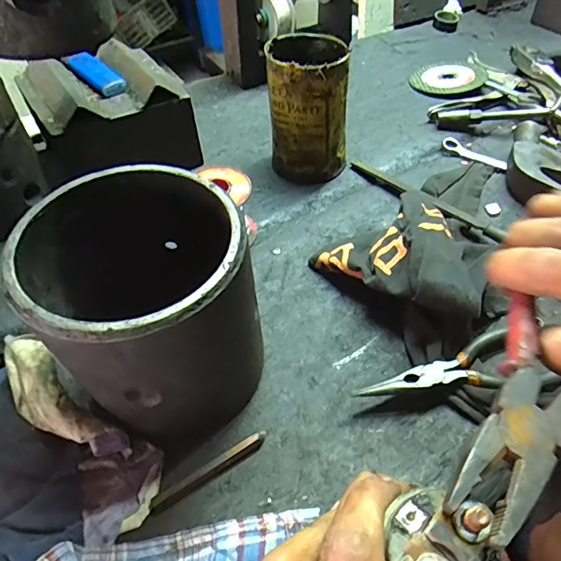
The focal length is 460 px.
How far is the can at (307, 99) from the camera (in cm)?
43.9
